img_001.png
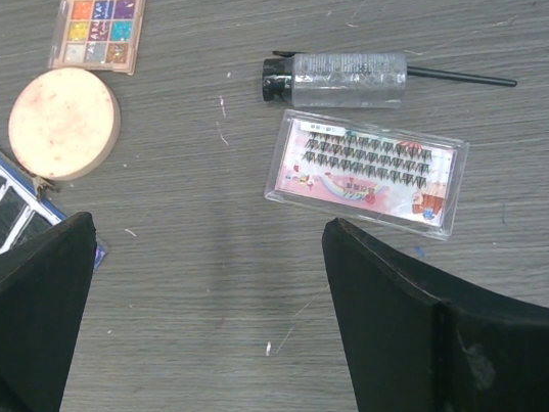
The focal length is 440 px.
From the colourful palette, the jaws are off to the right as seen in the photo.
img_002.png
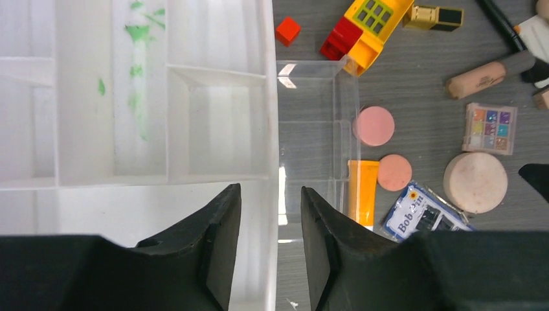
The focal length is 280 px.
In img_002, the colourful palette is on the right.
